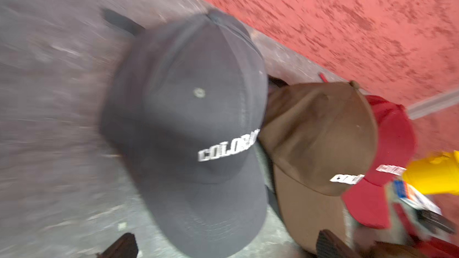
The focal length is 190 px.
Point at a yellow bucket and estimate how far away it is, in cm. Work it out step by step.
Pixel: (436, 175)
Edge pixels: (439, 153), (443, 193)
Apparent size = sqrt((443 - 439)^2 + (193 - 153)^2) = 40 px
Physical size ≈ 9.9 cm
Depth = focal length * physical size / apparent size = 190 * 9.9 / 40 = 47.0 cm
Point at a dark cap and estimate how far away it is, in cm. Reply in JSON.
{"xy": [183, 110], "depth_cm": 14.3}
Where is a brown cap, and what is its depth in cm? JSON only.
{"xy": [317, 137], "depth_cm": 22.4}
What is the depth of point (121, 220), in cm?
17.5
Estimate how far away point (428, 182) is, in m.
0.495
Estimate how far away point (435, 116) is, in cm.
66.6
